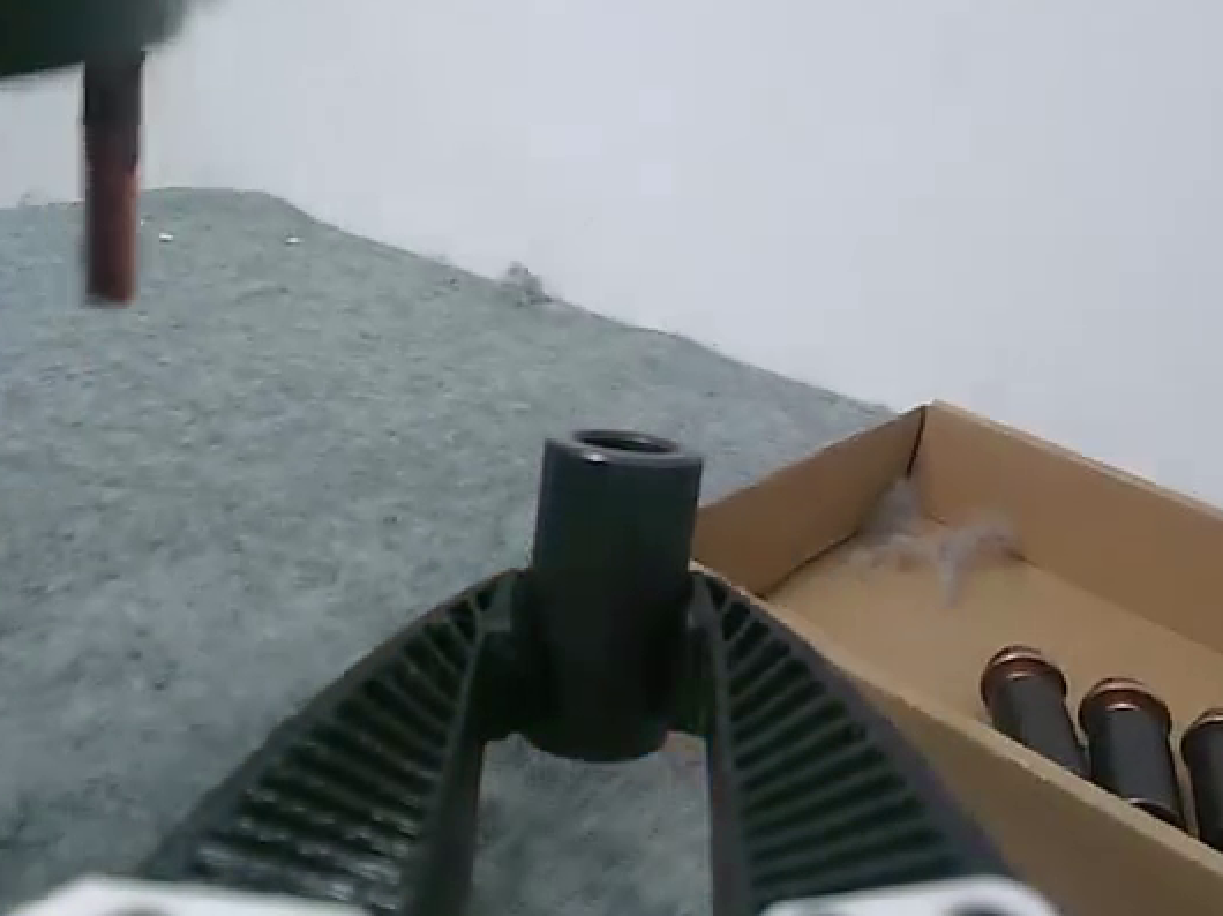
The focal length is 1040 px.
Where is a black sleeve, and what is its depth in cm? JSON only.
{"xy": [612, 577], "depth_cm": 11.7}
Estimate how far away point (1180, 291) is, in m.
0.43
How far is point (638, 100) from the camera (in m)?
0.56
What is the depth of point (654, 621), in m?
0.12
